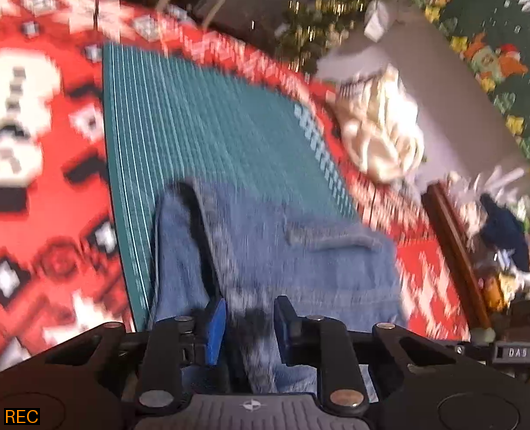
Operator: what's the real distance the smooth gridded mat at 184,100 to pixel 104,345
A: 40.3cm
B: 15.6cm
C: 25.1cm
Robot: C: 25.1cm
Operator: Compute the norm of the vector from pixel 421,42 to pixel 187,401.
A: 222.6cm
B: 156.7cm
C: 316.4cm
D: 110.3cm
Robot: B: 156.7cm
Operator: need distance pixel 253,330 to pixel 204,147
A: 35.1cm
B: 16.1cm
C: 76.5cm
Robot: B: 16.1cm
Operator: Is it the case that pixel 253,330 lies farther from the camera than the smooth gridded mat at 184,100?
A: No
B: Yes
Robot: A: No
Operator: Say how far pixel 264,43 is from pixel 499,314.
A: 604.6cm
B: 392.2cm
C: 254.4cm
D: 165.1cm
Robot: D: 165.1cm
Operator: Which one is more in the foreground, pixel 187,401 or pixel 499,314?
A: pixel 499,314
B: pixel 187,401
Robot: B: pixel 187,401
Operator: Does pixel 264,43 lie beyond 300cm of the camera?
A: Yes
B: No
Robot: B: No
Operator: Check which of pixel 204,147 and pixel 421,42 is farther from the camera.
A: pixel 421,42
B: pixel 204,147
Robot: A: pixel 421,42
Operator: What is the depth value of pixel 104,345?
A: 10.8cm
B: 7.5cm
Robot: B: 7.5cm
